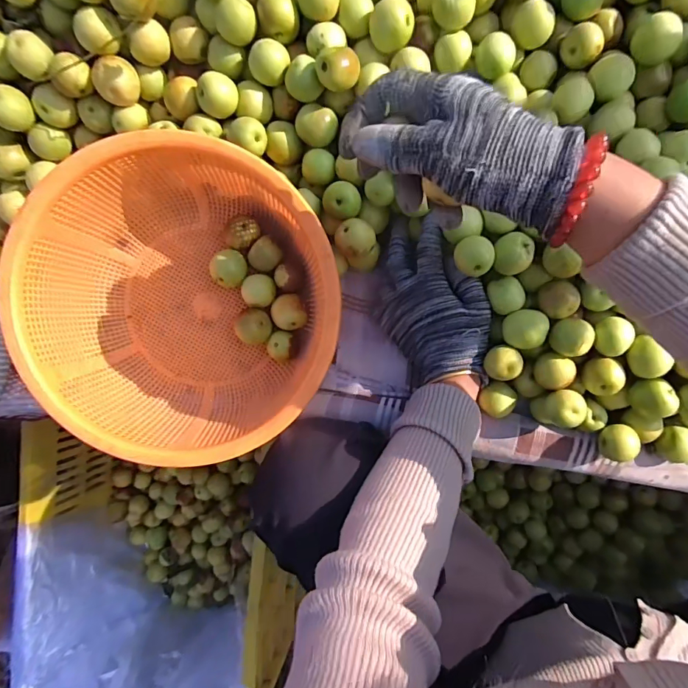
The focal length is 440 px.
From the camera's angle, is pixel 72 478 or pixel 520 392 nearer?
pixel 520 392

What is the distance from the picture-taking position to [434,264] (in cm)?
37.1

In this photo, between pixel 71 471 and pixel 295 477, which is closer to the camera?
pixel 295 477

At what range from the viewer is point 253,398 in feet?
1.471

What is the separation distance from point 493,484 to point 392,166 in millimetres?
558

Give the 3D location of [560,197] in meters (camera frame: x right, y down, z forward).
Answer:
(0.104, -0.070, 0.205)

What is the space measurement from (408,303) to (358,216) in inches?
3.61

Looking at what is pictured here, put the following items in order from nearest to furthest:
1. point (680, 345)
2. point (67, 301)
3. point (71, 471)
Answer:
point (680, 345), point (67, 301), point (71, 471)

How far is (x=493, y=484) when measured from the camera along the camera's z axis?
65.3cm

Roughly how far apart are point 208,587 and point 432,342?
0.717 m

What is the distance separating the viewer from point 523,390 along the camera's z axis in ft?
1.292

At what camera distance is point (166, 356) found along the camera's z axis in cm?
46.1

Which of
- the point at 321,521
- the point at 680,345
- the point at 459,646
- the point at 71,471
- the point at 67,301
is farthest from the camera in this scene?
the point at 71,471

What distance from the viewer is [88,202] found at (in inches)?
15.39

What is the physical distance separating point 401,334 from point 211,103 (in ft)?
0.839

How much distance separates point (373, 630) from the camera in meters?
0.237

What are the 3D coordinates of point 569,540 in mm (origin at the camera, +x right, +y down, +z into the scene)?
(328, 285, 611)

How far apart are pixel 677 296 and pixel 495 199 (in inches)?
3.99

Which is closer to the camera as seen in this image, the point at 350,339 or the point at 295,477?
the point at 295,477

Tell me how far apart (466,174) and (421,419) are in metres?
0.203

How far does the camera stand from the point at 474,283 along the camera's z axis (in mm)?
374

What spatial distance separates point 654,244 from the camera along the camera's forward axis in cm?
20.0

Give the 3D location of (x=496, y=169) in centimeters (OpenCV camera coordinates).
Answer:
(7.4, -8.4, 21.0)
